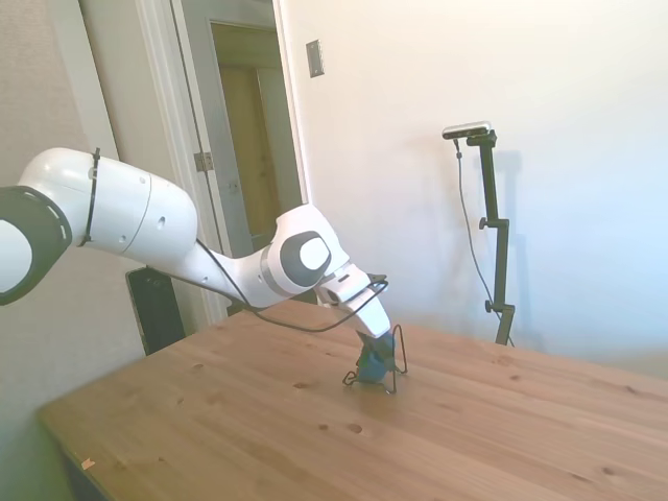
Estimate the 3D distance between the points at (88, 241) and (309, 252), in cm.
30.5
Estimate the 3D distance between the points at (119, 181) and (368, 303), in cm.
40.4
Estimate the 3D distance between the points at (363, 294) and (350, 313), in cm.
6.9
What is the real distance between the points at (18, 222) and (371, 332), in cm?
48.9
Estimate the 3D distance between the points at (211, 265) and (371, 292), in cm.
26.3
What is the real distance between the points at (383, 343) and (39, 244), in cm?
55.1
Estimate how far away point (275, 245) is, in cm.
65.0
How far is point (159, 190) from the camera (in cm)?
48.8
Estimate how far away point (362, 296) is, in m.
0.679
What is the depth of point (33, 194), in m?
0.388
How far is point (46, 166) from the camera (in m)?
0.420
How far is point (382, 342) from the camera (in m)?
0.748
